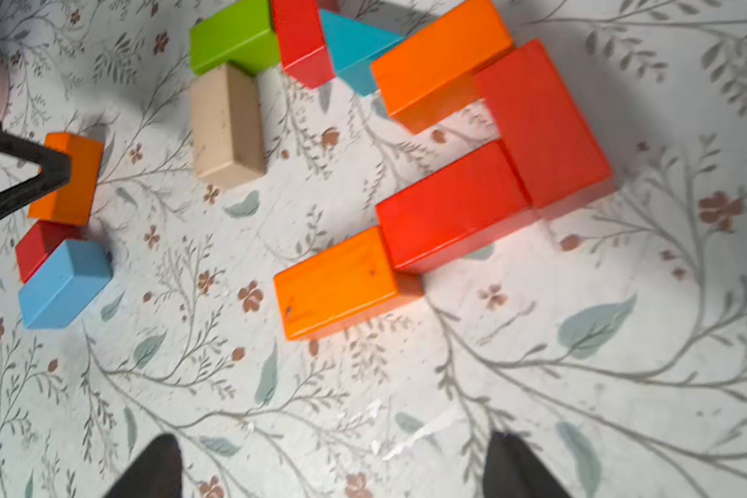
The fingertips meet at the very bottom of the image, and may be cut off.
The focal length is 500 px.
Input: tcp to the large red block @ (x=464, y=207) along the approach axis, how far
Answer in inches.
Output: The large red block @ (x=464, y=207): 4.5 inches.
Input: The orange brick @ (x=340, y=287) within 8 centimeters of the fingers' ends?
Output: nope
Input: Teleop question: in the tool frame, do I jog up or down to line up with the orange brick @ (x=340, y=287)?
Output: For pointing at the orange brick @ (x=340, y=287), the required vertical shift in the gripper's frame is down.
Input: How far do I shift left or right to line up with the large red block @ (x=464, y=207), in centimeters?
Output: 4.8 centimeters to the right to line up with the large red block @ (x=464, y=207).
